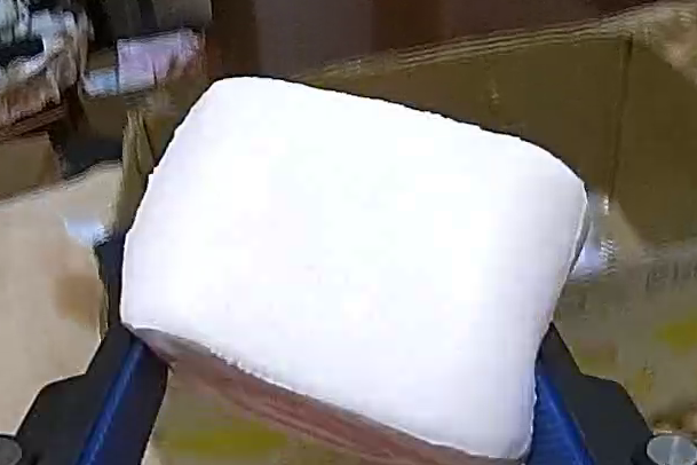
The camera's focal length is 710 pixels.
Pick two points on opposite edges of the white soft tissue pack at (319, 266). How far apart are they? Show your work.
Physical size ≈ 6.5 cm
Edge pixels: (135, 219), (547, 324)
Size in the image = √((547 - 135)² + (324 - 219)²) = 425 px
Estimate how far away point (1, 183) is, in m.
0.818
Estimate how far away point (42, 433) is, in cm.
7.9
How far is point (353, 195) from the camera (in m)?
0.104
